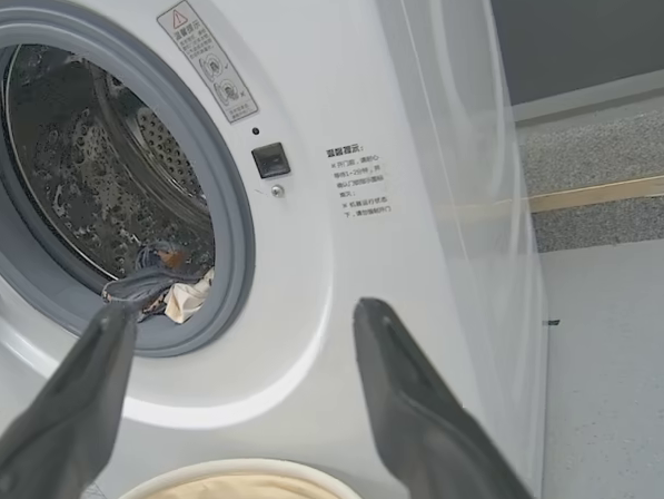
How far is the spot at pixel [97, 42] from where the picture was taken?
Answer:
363 mm, roughly.
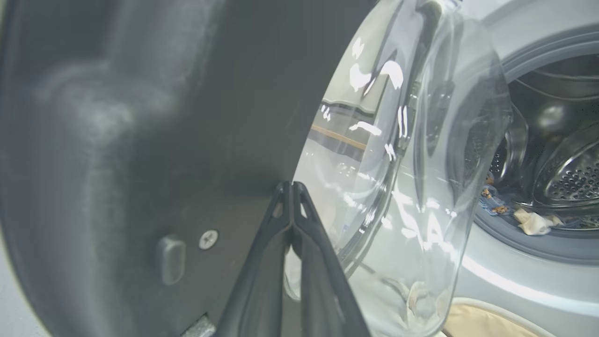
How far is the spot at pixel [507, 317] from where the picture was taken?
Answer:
383 mm, roughly.
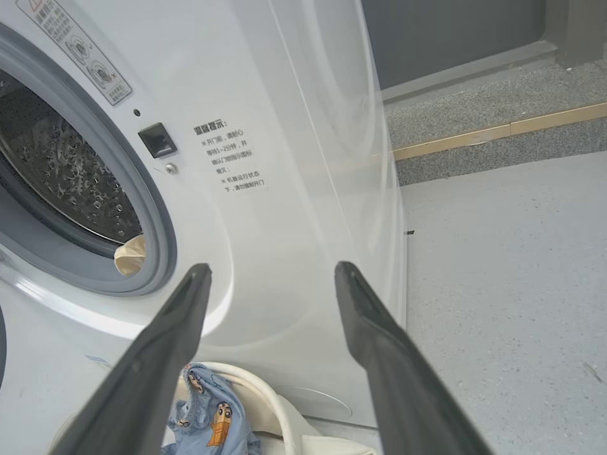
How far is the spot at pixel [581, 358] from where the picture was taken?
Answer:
462 mm, roughly.
